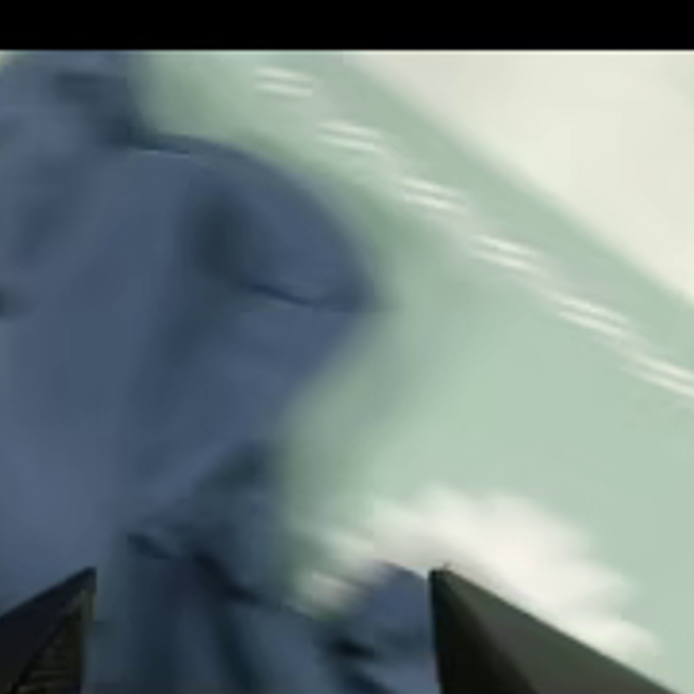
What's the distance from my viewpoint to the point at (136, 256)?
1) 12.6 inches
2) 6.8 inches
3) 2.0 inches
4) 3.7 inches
1) 12.6 inches
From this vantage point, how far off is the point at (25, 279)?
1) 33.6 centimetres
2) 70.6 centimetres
1) 33.6 centimetres
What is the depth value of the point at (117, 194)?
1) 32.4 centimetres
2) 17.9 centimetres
1) 32.4 centimetres
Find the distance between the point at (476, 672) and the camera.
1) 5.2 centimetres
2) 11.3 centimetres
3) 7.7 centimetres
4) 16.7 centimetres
4) 16.7 centimetres
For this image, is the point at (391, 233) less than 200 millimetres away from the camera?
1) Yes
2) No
2) No
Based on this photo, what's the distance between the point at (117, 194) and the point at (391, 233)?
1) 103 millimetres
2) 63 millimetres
1) 103 millimetres
